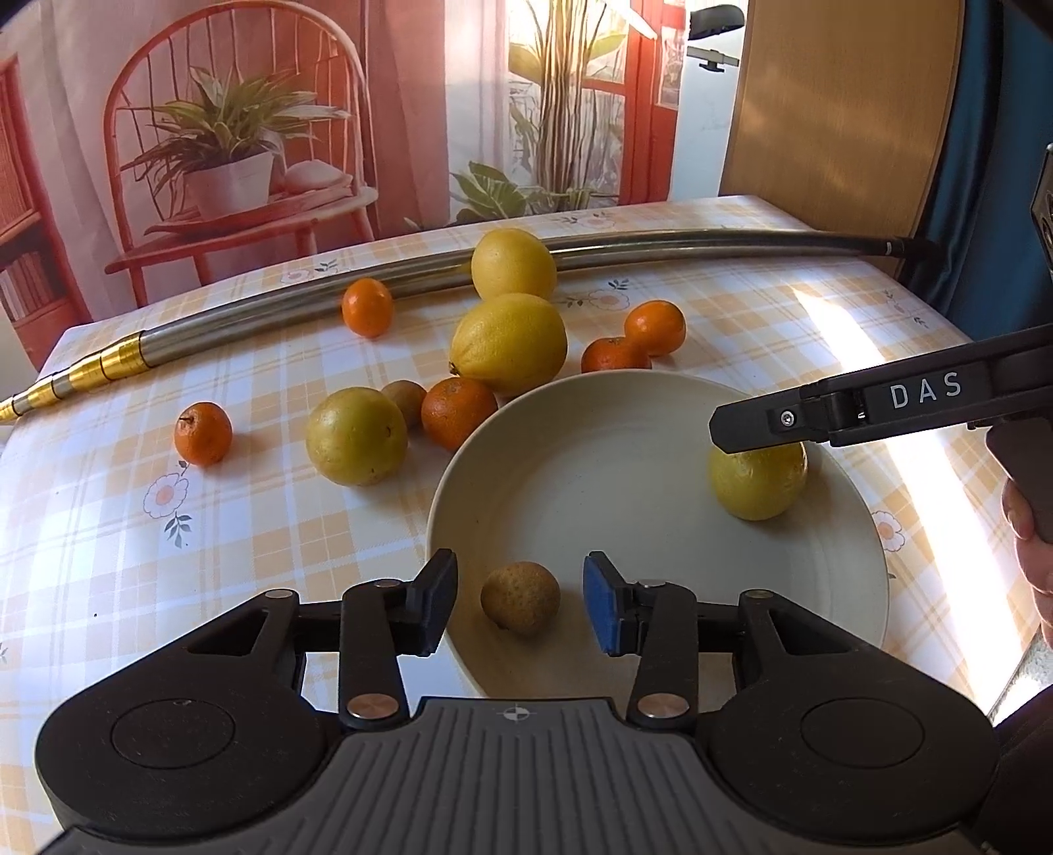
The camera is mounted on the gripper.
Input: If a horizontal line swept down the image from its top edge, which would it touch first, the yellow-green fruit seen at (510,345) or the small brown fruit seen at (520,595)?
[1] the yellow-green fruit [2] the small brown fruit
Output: [1] the yellow-green fruit
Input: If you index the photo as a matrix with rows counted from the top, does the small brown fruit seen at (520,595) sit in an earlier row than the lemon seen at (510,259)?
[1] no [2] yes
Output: [1] no
